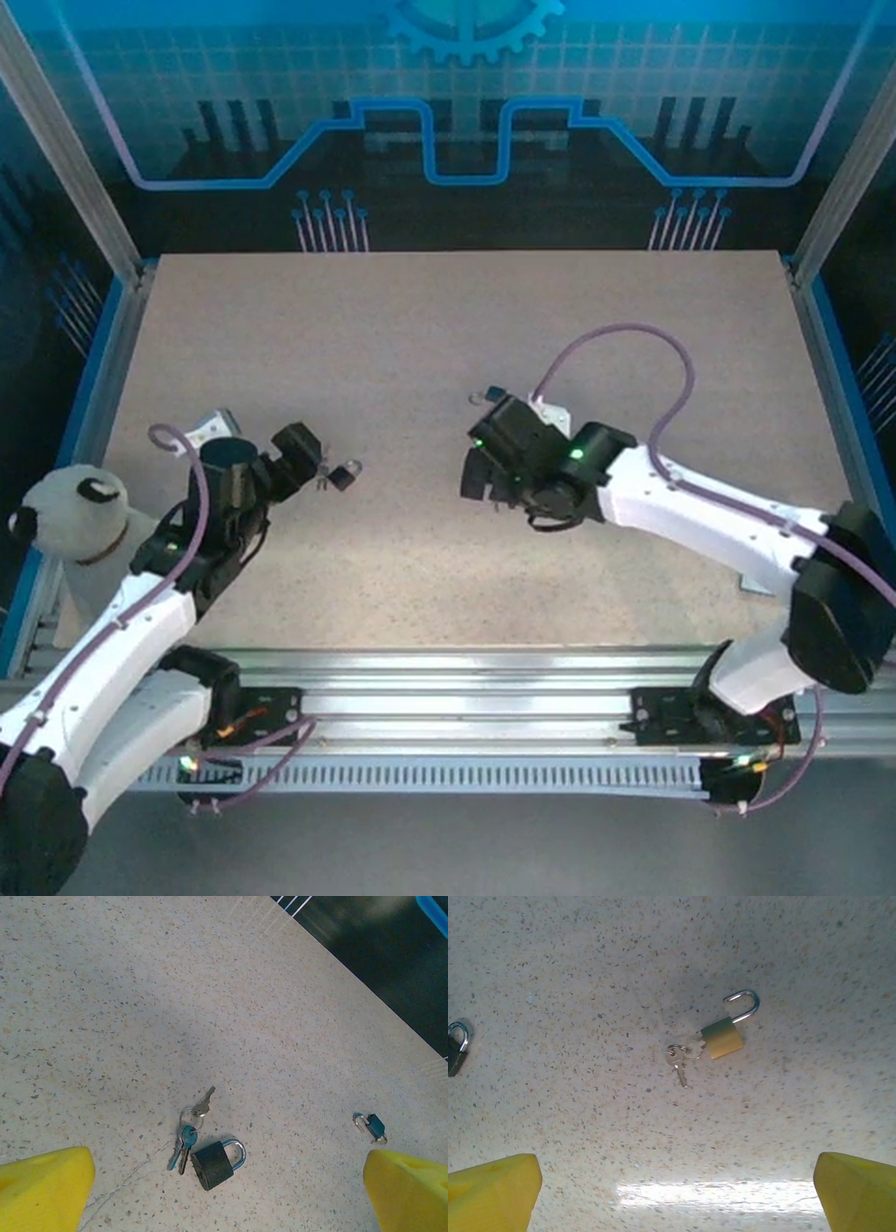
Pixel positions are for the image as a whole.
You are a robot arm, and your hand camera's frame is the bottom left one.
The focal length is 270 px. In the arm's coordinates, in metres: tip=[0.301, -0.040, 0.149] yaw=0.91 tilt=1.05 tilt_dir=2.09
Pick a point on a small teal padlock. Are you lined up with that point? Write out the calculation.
Small teal padlock: at (371, 1126)
Spot straight below the gripper: (123, 1180)
Error right in the picture ≈ 0.320 m
Error up in the picture ≈ 0.080 m
Picture right, in the arm's axes = (cos(yaw), sin(yaw)) = (cos(0.91), sin(0.91)) = (0.614, 0.790)
Picture up, in the arm's axes = (-sin(yaw), cos(yaw)) = (-0.790, 0.614)
Move = error right × picture right + error up × picture up = 0.320 × (0.614, 0.790) + 0.080 × (-0.790, 0.614) = (0.133, 0.302) m
Goal = tip + move = (0.301, -0.040) + (0.133, 0.302) = (0.434, 0.262) m
Length of the move = √(0.133² + 0.302²) = 0.330 m
Lined up (within 0.02 m)? 0.330 ≥ 0.02, so no
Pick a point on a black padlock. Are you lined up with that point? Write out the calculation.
Black padlock: at (213, 1164)
Spot straight below the gripper: (123, 1180)
Error right in the picture ≈ 0.069 m
Error up in the picture ≈ 0.014 m
Picture right, in the arm's axes = (cos(yaw), sin(yaw)) = (cos(0.91), sin(0.91)) = (0.614, 0.790)
Picture up, in the arm's axes = (-sin(yaw), cos(yaw)) = (-0.790, 0.614)
Move = error right × picture right + error up × picture up = 0.069 × (0.614, 0.790) + 0.014 × (-0.790, 0.614) = (0.031, 0.063) m
Goal = tip + move = (0.301, -0.040) + (0.031, 0.063) = (0.332, 0.023) m
Length of the move = √(0.031² + 0.063²) = 0.070 m
Lined up (within 0.02 m)? 0.070 ≥ 0.02, so no
